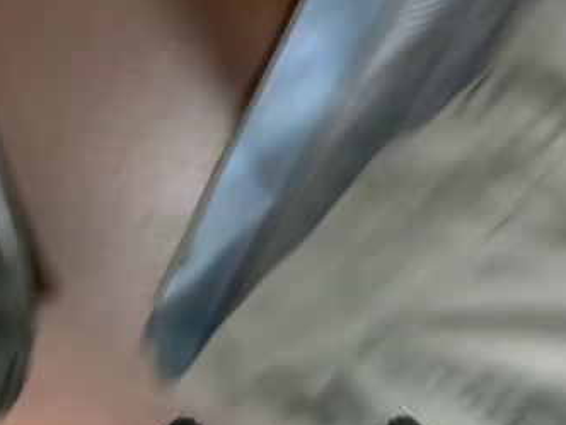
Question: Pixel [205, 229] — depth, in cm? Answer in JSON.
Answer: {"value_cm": 15.4}

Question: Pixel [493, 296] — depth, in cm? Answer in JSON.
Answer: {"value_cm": 16.1}

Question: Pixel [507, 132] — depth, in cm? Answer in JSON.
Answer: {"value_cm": 14.0}

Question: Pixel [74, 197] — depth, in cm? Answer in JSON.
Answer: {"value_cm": 15.1}

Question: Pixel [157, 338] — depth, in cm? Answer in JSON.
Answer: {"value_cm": 17.0}

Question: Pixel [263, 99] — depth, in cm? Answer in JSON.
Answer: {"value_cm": 13.8}

